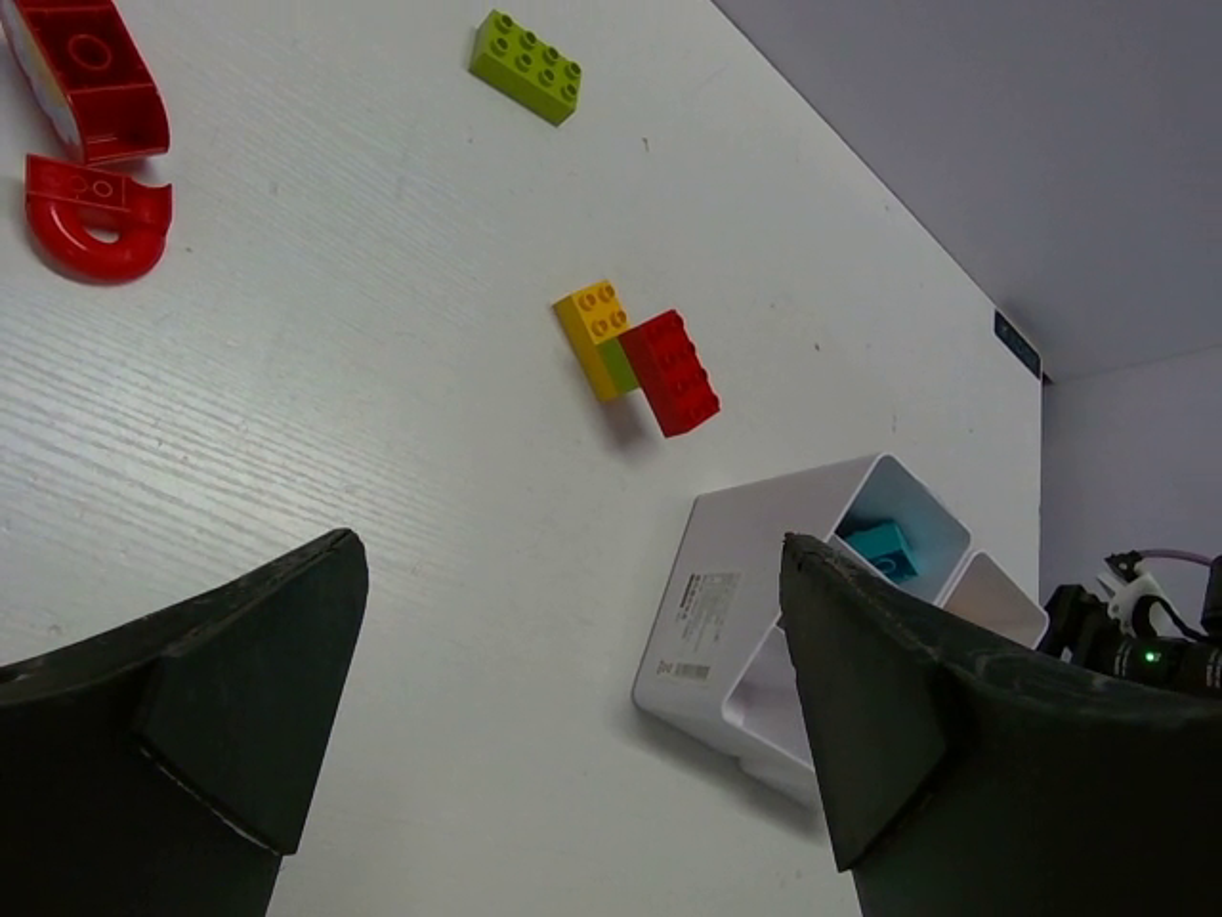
<question>If you slide a sheet of paper up over the printed photo from its bottom edge, which of the red lego located at (659, 352) or the lime green brick located at (510, 58) gets hidden first?</question>
<answer>the red lego</answer>
<question>Viewing this photo on a small screen that starts at the top and scrolls down, which of the lime green brick located at (510, 58) or the red lego located at (659, 352) comes into view first?</question>
<answer>the lime green brick</answer>
